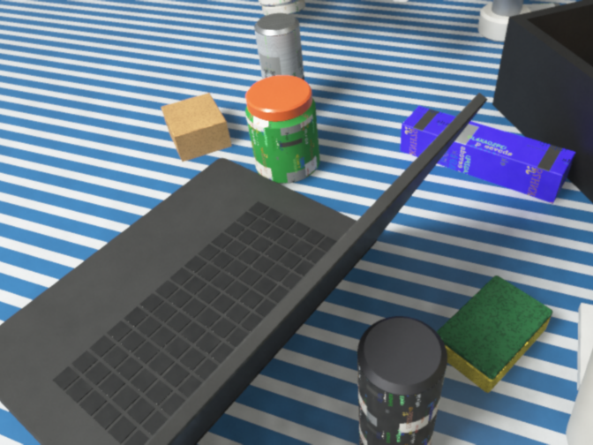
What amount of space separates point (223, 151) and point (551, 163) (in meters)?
0.38

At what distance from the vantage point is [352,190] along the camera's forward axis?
616 millimetres

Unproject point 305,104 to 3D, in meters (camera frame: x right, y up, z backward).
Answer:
(0.010, 0.125, -0.572)

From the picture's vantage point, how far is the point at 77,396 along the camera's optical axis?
452mm

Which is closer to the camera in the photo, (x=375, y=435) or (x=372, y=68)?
(x=375, y=435)

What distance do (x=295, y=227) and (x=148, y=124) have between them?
305 millimetres

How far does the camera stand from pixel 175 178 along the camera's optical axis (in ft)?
2.16

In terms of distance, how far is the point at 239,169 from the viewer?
64.2cm

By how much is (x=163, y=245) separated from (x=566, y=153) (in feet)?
1.43

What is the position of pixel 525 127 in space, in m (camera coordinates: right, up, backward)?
(0.278, 0.115, -0.648)

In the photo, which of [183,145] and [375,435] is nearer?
[375,435]

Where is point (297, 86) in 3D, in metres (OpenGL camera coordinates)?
(0.002, 0.149, -0.589)

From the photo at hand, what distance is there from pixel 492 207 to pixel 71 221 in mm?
469

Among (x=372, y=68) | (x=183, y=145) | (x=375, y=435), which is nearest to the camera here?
(x=375, y=435)

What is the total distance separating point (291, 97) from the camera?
575mm

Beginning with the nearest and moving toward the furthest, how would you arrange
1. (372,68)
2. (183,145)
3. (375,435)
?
(375,435)
(183,145)
(372,68)

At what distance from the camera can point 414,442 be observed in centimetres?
35.0

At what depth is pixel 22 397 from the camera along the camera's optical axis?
0.46 metres

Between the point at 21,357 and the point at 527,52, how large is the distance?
60.6 cm

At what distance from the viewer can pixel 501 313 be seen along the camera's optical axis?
1.473ft

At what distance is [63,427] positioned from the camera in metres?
0.43

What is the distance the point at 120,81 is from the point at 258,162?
34.2 cm
